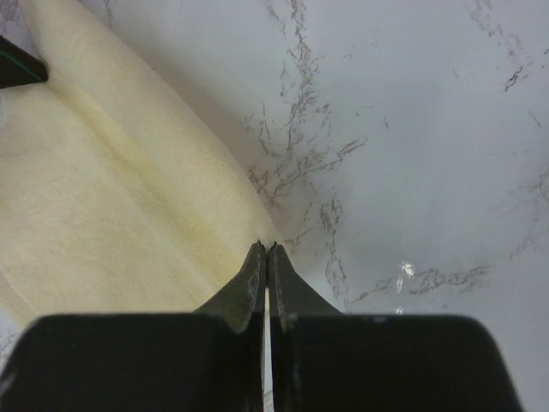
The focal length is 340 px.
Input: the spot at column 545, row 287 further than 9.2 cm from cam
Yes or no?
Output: Yes
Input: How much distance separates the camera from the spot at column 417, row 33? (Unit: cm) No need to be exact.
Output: Approx. 18 cm
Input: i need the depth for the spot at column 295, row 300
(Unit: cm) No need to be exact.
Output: Approx. 9 cm
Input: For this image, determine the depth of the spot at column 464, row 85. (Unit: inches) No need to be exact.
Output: Approx. 7 in
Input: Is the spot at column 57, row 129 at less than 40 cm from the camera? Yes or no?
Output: Yes
